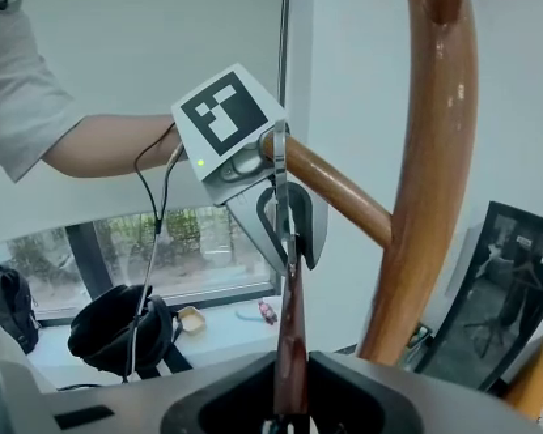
Range to pixel (412, 229)? Reply in plain English.
Answer:
About 74mm from the camera.
How much extra distance from the camera does pixel (255, 283) have compared with pixel (356, 126)? Reply in plain English.
Answer:
My estimate is 469mm.
If I'm looking through this camera, how far away is pixel (342, 128)? Reply in plain English.
Answer:
Depth: 641mm.
How far into the scene is pixel (424, 178), counting from the camera? Reply in plain English.
Answer:
Depth: 69mm.
